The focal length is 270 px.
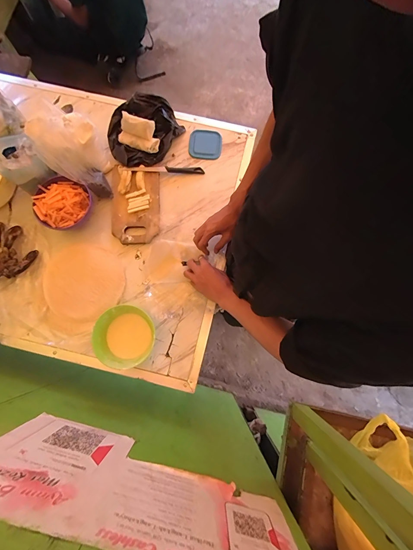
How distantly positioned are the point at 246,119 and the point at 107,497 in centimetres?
188.2

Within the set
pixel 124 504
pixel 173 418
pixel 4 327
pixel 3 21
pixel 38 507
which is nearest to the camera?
pixel 38 507

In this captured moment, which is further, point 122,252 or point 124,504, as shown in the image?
point 122,252

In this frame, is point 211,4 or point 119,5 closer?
point 119,5

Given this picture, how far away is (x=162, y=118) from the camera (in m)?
0.799

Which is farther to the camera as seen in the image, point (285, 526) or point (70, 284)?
point (70, 284)

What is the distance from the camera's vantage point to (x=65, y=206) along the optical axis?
723 millimetres

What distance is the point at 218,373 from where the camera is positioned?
1.396m

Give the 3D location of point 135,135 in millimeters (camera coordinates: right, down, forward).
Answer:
(-202, -397, 779)

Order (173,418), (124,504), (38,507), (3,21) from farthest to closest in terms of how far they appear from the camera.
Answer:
(3,21)
(173,418)
(124,504)
(38,507)

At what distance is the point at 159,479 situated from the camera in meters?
0.462

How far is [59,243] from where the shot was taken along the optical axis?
0.768 m

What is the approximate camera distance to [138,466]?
1.586 ft

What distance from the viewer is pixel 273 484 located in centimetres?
54.6

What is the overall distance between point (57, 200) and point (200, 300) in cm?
45.8

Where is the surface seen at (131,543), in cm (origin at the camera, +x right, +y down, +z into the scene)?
(-8.7, 31.5, 32.1)

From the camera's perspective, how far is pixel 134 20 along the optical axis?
143.6cm

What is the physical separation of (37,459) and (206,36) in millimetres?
2394

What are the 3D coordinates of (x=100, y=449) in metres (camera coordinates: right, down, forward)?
(-0.198, 0.327, 0.512)

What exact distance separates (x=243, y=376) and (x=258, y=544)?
1.042 meters

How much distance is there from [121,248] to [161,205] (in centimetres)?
16.7

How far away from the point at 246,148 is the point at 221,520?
0.871 metres

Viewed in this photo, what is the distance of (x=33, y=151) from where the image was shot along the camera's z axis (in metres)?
0.628
